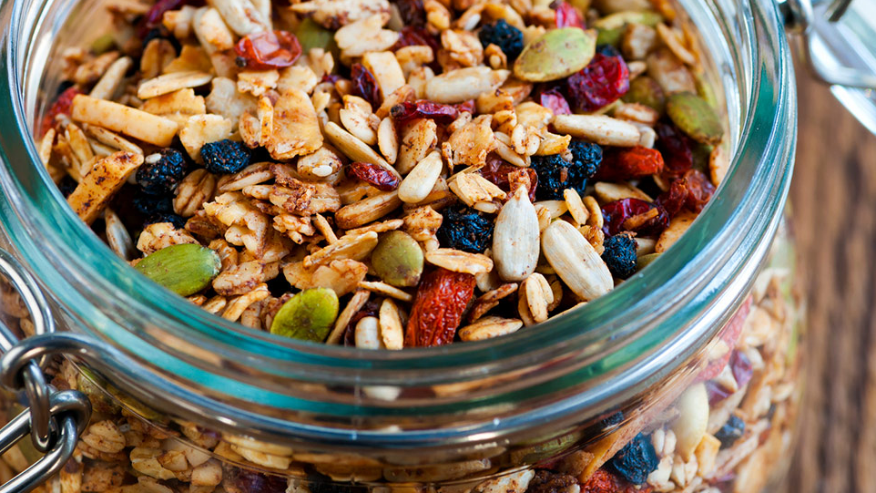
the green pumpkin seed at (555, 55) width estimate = 0.7cm.
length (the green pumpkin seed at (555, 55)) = 1.2cm.
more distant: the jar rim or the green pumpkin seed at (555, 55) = The green pumpkin seed.
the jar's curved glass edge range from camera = 18.6cm.
